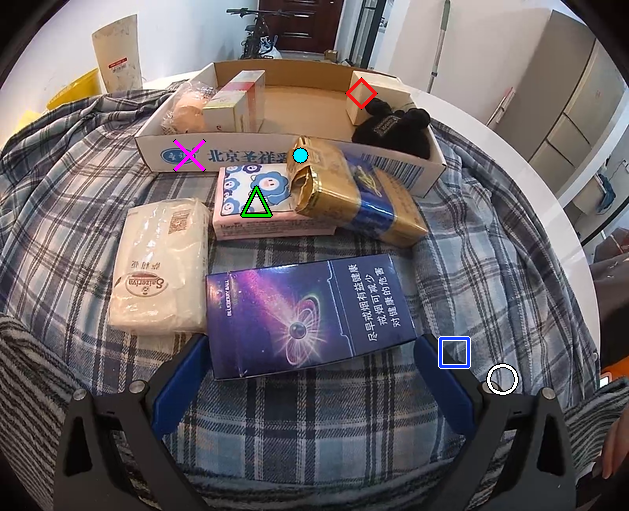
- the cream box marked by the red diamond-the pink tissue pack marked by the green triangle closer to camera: The pink tissue pack
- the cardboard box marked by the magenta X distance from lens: 5.9 inches
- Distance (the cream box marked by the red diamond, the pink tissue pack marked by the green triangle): 6.1 inches
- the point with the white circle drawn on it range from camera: 4.5 inches
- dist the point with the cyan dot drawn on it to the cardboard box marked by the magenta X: 3.8 inches
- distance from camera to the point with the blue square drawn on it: 4.7 inches
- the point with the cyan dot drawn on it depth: 4.5 inches
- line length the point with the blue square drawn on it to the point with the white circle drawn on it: 2.1 inches
